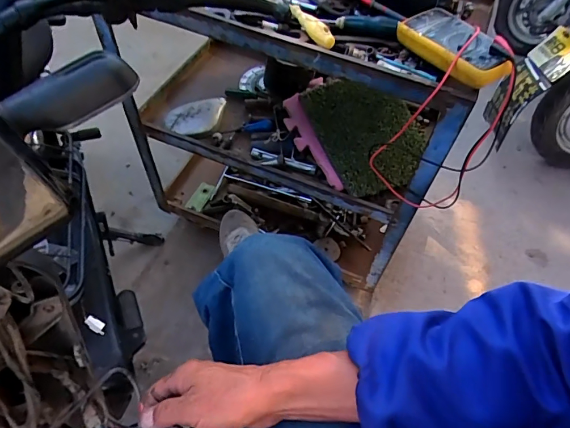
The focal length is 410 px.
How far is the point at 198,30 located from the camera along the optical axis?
2.068 ft

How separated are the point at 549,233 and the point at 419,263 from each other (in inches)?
17.45

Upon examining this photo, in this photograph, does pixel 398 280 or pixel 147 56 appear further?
pixel 147 56

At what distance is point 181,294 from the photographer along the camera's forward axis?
3.718 feet

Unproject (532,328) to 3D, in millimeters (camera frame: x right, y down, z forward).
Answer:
(195, 90, 311)

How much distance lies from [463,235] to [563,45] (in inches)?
25.14

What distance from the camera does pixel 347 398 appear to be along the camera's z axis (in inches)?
14.06

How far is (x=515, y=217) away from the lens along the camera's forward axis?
1.275m

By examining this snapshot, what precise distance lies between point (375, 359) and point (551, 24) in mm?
1925

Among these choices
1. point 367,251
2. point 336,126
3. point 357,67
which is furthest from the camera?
point 367,251

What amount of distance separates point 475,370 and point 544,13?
1.898 meters

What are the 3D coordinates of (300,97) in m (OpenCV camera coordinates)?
(0.035, -0.259, 0.915)

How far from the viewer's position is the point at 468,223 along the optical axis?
1.249 m

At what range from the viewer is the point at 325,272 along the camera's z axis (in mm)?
493

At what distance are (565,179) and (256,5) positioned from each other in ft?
4.709

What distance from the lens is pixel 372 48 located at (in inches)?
24.40

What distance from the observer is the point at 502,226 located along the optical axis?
1.247 metres

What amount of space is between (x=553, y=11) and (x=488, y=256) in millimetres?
1174

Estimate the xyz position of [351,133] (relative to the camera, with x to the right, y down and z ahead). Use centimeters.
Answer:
(14.3, -17.1, 86.5)

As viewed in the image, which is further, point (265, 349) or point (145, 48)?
point (145, 48)

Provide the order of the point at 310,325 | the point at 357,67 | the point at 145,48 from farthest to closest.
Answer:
the point at 145,48
the point at 357,67
the point at 310,325

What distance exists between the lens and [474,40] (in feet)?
1.833

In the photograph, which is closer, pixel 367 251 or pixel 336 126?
pixel 336 126
